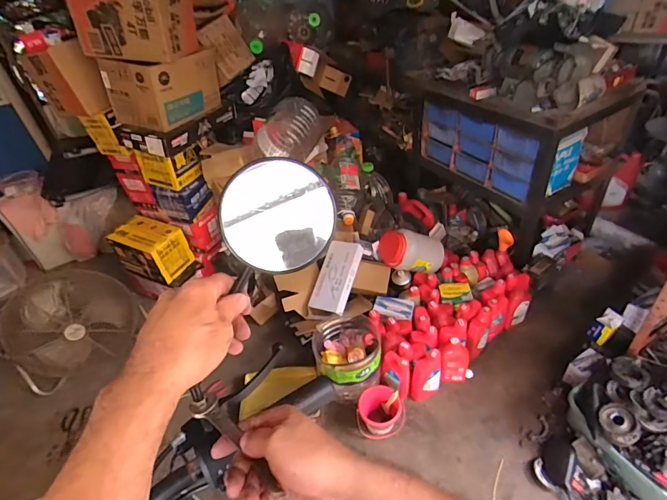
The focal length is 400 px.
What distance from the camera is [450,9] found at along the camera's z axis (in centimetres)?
200.9

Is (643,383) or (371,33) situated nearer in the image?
(643,383)

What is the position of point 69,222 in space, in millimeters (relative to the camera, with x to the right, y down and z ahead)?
(-1533, -159, 2375)

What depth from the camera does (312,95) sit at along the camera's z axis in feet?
8.969

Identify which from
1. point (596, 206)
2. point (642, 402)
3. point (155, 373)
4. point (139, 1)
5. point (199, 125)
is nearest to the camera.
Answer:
point (155, 373)

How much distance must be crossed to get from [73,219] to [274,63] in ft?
4.826

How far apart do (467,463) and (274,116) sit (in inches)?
72.68

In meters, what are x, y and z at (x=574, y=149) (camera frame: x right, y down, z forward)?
(1.112, -0.463, 1.808)

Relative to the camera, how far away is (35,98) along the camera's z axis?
2189mm

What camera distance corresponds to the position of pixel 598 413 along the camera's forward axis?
131.1 centimetres

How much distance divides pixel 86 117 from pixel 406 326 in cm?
173.9

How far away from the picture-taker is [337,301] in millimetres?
1721

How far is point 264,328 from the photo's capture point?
2004 millimetres

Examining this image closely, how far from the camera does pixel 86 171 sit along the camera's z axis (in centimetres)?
214.6

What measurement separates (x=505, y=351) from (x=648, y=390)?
0.599m

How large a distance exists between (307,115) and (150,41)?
762 mm

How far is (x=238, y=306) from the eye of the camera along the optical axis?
1.281 ft

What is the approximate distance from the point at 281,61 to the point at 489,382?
1953 mm

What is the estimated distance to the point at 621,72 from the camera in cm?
169.4

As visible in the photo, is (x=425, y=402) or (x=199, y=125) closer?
(x=425, y=402)

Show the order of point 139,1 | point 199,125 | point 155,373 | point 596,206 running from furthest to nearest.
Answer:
point 596,206, point 199,125, point 139,1, point 155,373

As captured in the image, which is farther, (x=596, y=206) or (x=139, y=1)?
(x=596, y=206)

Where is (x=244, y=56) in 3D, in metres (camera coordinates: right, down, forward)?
(-0.464, -1.010, 2.096)
